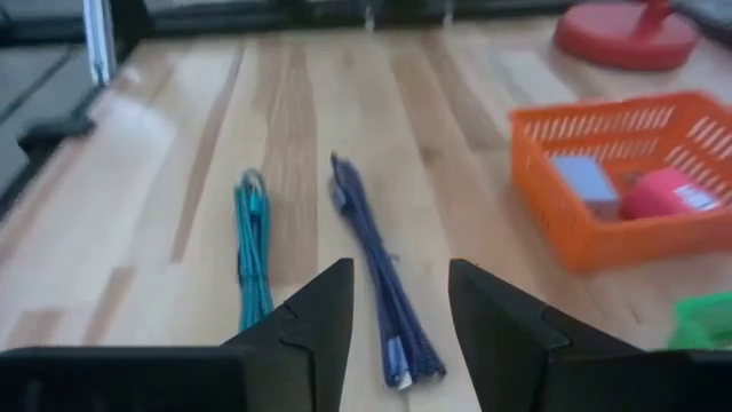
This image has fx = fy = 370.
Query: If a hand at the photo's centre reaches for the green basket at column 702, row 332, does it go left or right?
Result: Right.
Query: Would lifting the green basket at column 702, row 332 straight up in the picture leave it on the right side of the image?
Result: Yes.
